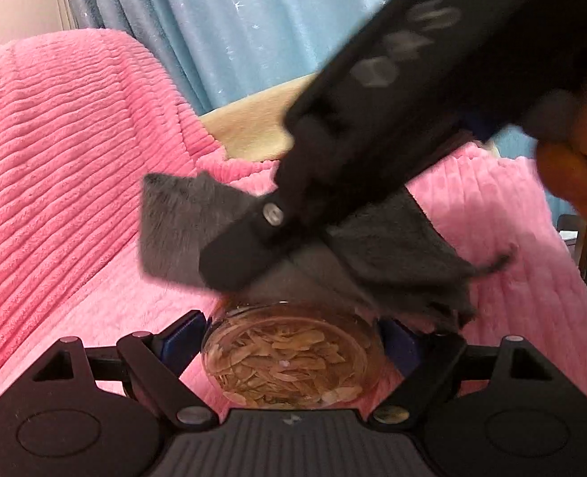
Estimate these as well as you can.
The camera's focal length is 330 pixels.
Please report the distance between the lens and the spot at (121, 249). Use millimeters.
500 mm
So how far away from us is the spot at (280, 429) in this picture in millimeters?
58 mm
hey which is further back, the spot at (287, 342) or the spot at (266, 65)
the spot at (266, 65)
